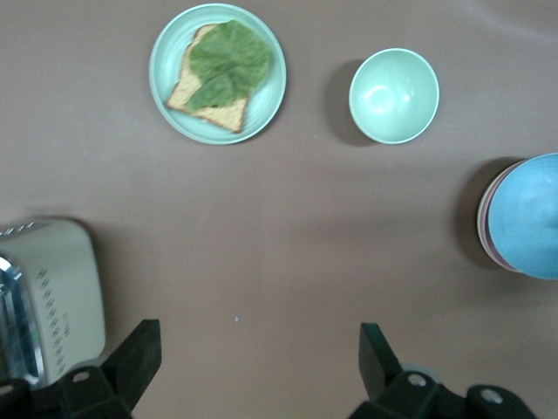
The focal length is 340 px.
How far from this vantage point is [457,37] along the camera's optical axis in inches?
21.16

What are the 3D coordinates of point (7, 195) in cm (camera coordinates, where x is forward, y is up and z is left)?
(53.3, 2.9, 43.7)

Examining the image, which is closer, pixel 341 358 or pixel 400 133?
pixel 400 133

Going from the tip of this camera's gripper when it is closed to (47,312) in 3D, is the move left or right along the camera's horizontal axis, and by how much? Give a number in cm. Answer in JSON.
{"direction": "left", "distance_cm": 28.2}

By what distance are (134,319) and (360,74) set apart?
0.545m

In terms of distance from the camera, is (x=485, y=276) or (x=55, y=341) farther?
(x=485, y=276)

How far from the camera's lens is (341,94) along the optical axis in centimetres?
54.1

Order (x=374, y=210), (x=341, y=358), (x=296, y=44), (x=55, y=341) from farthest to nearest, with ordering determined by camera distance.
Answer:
(x=341, y=358) → (x=374, y=210) → (x=296, y=44) → (x=55, y=341)

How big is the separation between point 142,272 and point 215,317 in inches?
5.76

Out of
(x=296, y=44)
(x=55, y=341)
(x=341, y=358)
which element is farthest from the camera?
(x=341, y=358)

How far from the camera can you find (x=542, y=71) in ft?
1.822

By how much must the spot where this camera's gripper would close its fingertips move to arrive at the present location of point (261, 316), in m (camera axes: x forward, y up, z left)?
(0.430, -0.119, 0.024)

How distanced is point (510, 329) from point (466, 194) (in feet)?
0.911

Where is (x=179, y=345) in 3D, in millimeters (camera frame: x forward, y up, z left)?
(594, -233, 181)

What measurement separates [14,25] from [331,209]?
0.553 metres

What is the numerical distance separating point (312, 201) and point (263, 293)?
181mm

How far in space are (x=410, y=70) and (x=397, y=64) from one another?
0.022m

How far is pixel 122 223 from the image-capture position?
1.814 feet

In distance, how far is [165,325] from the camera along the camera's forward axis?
0.587 metres

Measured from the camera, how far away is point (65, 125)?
52.2 centimetres

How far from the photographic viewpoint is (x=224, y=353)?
602mm

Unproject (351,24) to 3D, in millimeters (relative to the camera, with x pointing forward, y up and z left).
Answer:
(525, 294, -110)

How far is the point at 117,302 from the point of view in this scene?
0.575 metres

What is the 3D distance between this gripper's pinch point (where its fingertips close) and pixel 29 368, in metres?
0.402

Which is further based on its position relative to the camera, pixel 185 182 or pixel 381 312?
pixel 381 312

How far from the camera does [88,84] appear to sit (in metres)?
0.514

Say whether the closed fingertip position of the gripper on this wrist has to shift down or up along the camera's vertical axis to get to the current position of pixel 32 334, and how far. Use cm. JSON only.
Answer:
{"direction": "down", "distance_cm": 8.2}
